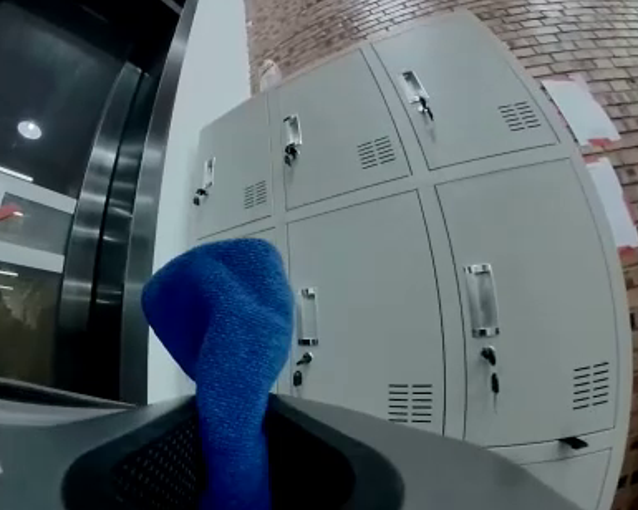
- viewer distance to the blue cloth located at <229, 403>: 7.3 cm.
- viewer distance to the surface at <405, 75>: 52.5 cm.
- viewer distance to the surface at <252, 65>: 151.2 cm.
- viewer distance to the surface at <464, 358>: 35.0 cm.
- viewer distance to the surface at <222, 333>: 8.0 cm.
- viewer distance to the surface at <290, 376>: 43.4 cm.
